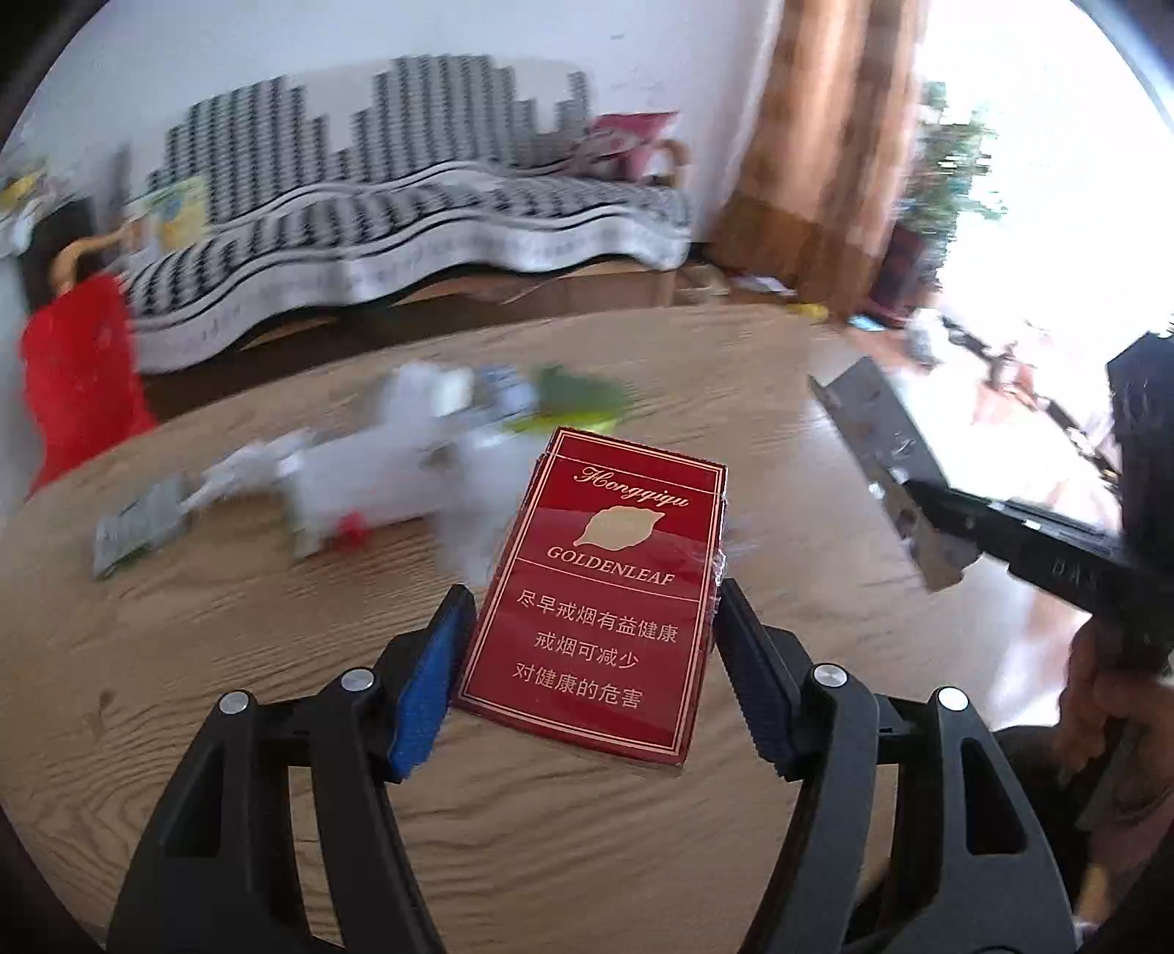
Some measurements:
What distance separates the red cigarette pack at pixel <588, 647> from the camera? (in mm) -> Somewhere near 98 millimeters.
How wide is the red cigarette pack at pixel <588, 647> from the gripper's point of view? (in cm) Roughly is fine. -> 5 centimeters or so.
